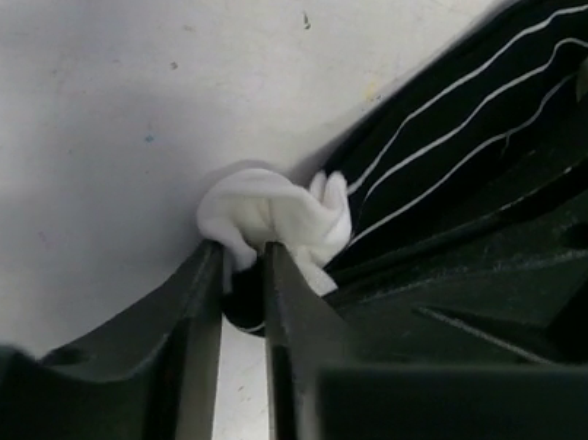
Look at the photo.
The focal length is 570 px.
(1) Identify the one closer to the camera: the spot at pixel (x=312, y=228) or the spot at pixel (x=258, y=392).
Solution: spot at pixel (x=312, y=228)
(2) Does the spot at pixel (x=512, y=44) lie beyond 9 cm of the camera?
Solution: Yes
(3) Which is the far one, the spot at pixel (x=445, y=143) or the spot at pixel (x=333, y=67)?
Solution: spot at pixel (x=445, y=143)
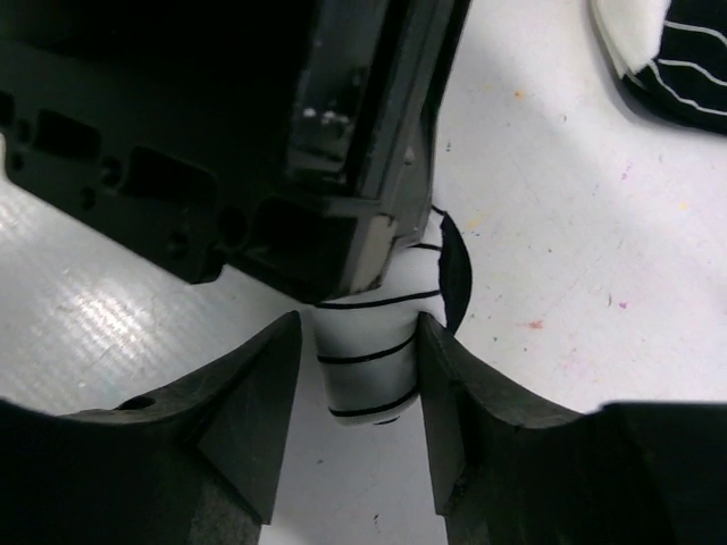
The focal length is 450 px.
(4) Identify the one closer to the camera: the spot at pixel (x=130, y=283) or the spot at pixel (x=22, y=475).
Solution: spot at pixel (x=22, y=475)
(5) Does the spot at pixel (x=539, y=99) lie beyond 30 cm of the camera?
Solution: No
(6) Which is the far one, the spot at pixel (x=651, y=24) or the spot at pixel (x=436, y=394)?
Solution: spot at pixel (x=651, y=24)
